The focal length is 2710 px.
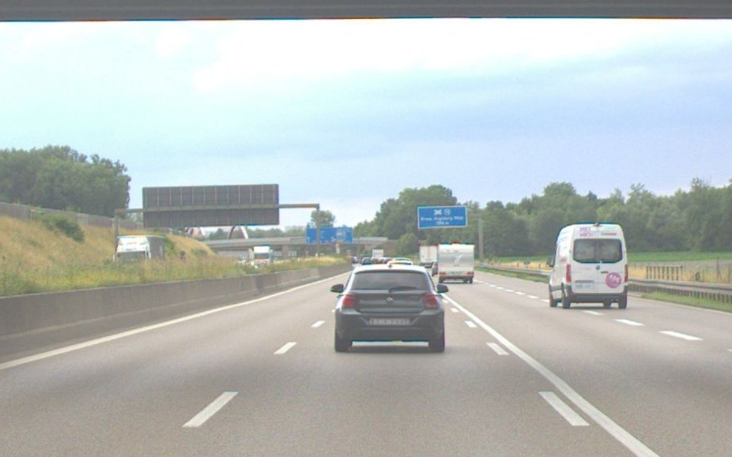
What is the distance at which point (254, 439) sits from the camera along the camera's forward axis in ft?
74.4

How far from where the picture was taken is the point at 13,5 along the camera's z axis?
1401 inches

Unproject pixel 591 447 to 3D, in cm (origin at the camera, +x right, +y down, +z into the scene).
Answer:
(180, 173, 2148)

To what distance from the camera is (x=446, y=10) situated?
38800mm

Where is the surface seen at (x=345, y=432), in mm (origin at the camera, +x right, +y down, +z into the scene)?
(-172, 1765, 23459)

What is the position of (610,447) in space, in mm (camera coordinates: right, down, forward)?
(1943, 1726, 21422)

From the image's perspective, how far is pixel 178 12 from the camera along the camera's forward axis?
3814 cm

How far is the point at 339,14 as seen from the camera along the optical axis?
38.8 m

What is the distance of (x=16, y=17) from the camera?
38.0 m

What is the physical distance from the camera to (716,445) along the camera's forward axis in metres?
21.8

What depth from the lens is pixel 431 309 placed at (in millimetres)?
41533

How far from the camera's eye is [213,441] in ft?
73.9
